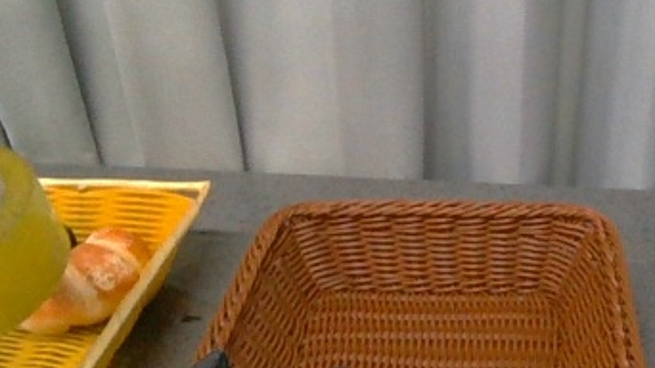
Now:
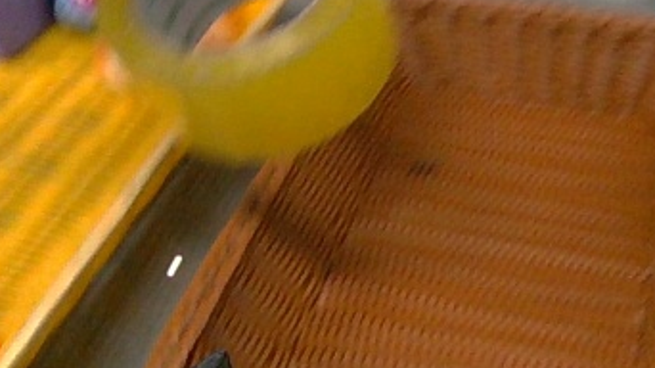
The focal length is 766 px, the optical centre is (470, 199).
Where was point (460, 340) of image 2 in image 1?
out of view
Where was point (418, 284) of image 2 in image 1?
out of view
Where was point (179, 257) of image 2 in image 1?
out of view
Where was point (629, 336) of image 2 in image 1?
out of view
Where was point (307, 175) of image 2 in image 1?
out of view
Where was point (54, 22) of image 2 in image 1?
out of view
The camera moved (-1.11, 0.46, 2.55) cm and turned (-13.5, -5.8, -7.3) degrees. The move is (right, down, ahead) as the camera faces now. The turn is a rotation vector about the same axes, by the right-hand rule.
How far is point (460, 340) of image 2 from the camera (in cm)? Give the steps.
Same point in image 1: out of view, so can't triangulate
Depth: about 38.3 cm
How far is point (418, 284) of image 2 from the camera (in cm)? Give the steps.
Same point in image 1: out of view, so can't triangulate
Depth: about 40.7 cm
